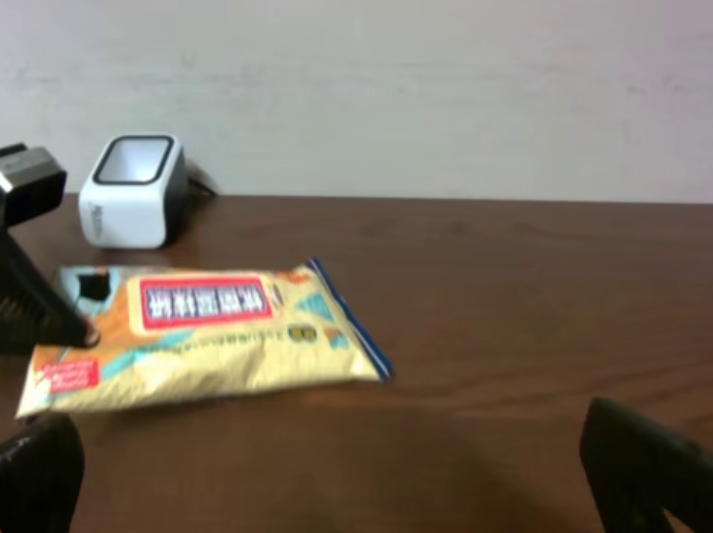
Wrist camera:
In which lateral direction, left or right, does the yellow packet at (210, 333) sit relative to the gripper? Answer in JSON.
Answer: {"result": "left"}
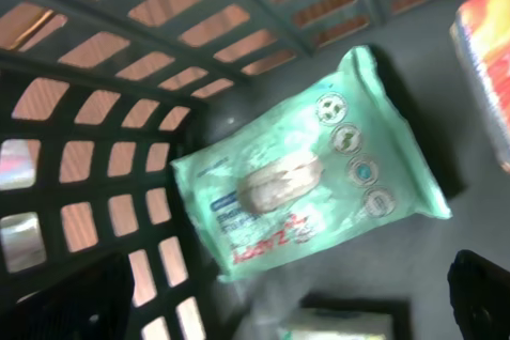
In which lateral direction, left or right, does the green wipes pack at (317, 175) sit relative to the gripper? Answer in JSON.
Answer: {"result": "right"}
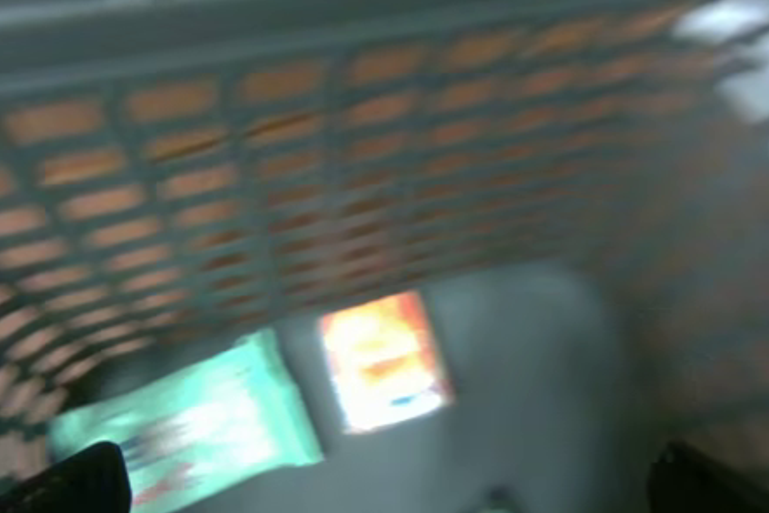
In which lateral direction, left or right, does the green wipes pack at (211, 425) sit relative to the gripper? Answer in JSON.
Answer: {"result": "left"}
